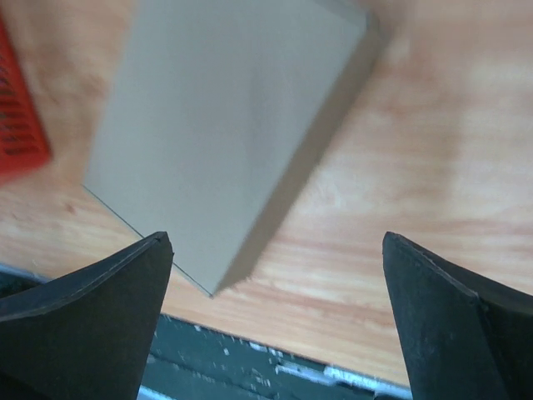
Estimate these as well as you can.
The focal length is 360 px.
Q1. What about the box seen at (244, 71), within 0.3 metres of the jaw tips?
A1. yes

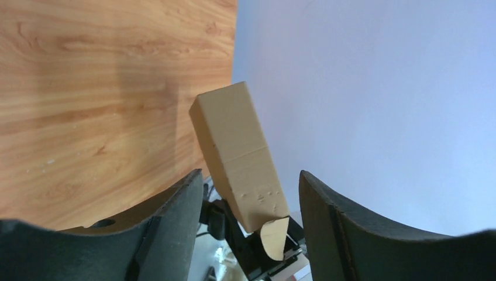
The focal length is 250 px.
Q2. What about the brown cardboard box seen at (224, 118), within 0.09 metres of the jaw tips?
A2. no

